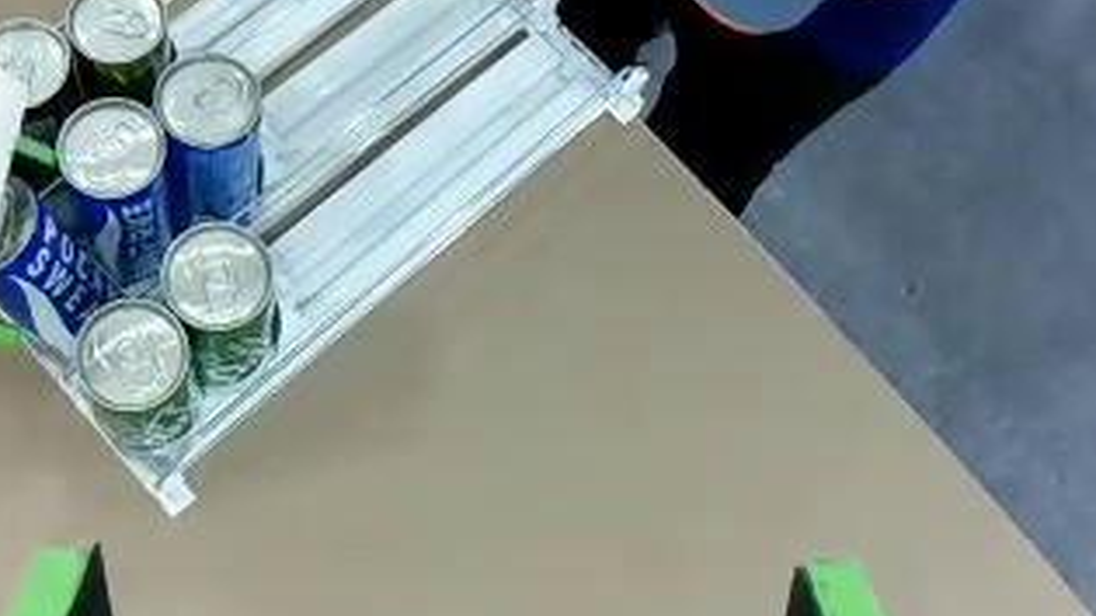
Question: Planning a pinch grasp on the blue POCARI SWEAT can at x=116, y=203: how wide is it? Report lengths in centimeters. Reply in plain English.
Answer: The real-world width of the blue POCARI SWEAT can at x=116, y=203 is close to 5.2 cm.

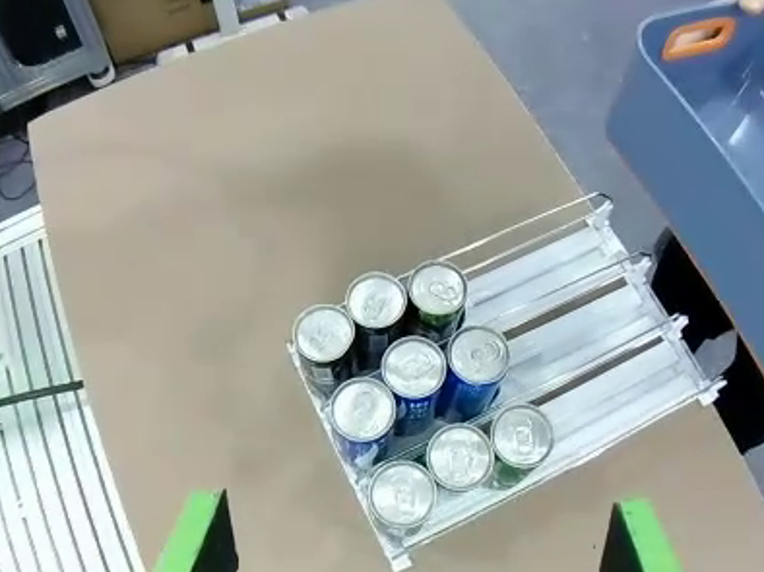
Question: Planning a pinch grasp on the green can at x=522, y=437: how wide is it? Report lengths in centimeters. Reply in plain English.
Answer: The real-world width of the green can at x=522, y=437 is close to 4.6 cm.

